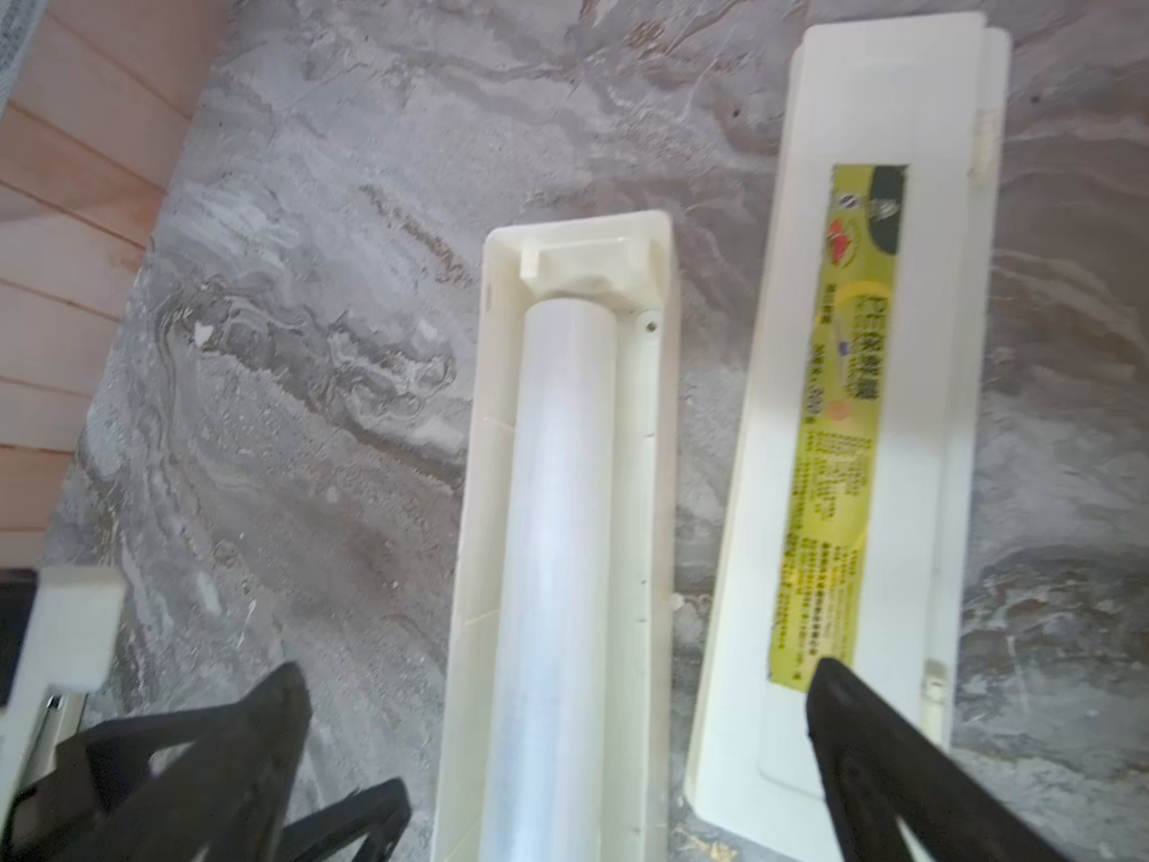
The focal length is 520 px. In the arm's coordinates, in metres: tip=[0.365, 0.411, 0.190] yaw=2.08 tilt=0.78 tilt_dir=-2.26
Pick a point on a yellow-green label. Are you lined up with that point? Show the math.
Yellow-green label: pixel (828, 487)
Going straight down, the gripper lands at: (686, 597)
Offset right in the picture ~ 0.067 m
Offset up in the picture ~ 0.048 m
Picture right, in the arm's axes = (cos(yaw), sin(yaw)) = (cos(2.08), sin(2.08)) = (-0.487, 0.873)
Picture up, in the arm's axes = (-sin(yaw), cos(yaw)) = (-0.873, -0.487)
Move = offset right * picture right + offset up * picture up = 0.067 * (-0.487, 0.873) + 0.048 * (-0.873, -0.487) = (-0.075, 0.035) m
Goal = tip + move = (0.365, 0.411) + (-0.075, 0.035) = (0.290, 0.446) m
Distance to move = sqrt((-0.075)**2 + 0.035**2) = 0.083 m
Lined up (within 0.02 m)? 0.083 >= 0.02, so no
